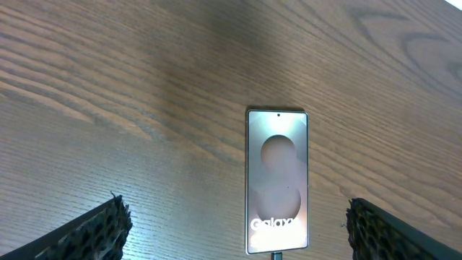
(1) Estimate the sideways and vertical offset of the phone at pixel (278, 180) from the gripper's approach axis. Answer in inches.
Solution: 2.1 in to the right, 4.1 in down
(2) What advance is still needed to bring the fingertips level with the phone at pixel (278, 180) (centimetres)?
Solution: 15.4 cm
